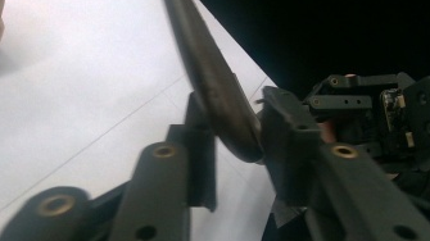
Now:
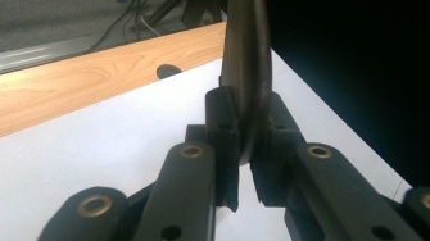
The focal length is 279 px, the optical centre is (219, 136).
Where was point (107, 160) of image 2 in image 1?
out of view
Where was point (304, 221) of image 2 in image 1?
on the gripper
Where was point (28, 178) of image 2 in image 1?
out of view
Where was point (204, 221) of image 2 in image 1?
on the gripper
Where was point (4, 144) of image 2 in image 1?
out of view
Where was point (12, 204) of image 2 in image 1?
out of view
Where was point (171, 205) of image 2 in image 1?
on the gripper
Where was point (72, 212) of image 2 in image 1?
on the gripper
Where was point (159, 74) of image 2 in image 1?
out of view
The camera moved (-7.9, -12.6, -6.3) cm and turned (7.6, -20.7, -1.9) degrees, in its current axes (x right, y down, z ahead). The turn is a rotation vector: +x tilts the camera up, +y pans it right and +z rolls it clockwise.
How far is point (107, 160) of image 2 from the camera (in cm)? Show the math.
Match in image 1: out of view, so can't triangulate
Depth by eye: about 32.2 cm
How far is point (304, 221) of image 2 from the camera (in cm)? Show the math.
Match in image 1: it moves with the camera, so can't triangulate
Depth by eye: about 8.0 cm
